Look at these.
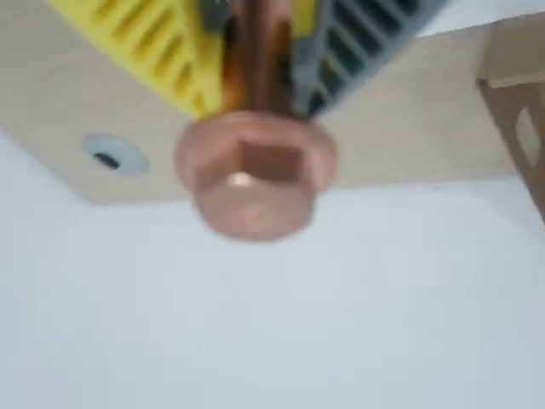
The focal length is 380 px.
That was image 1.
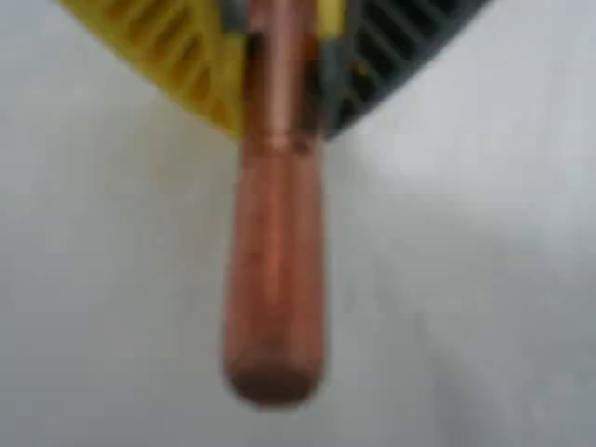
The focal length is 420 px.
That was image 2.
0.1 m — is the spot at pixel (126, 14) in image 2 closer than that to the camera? Yes
